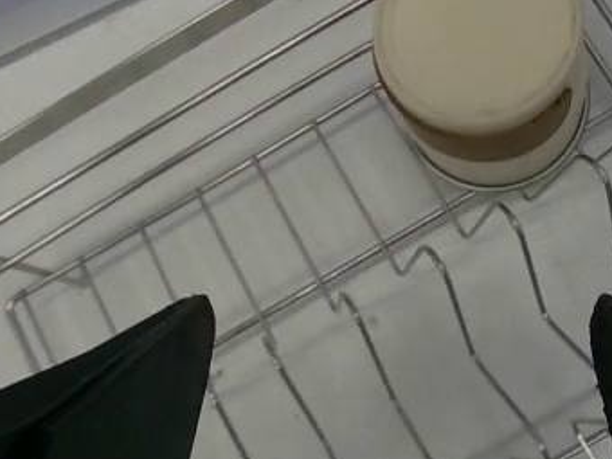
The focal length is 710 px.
**Check whether the camera can see a cream cup.**
yes

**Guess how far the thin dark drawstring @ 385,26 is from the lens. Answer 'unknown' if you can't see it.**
unknown

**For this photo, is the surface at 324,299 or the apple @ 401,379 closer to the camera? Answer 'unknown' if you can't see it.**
unknown

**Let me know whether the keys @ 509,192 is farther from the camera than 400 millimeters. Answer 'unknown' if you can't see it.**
unknown

**Find the depth of the surface at 121,288.**
347 millimeters

